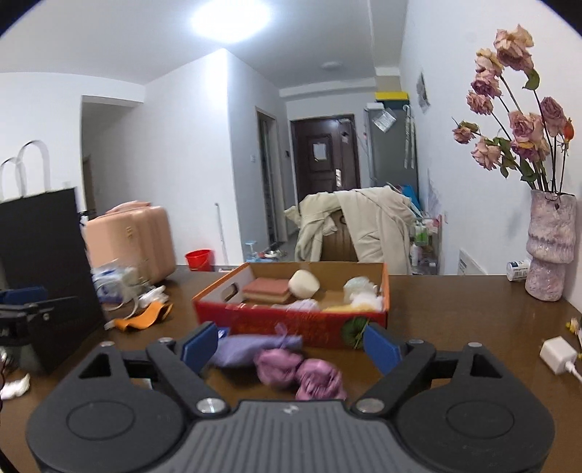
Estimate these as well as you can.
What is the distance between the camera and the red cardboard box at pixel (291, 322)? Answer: It's 395 millimeters away.
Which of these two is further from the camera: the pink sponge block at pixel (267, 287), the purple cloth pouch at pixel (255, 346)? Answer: Probably the pink sponge block.
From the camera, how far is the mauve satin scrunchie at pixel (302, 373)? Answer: Around 298 millimeters.
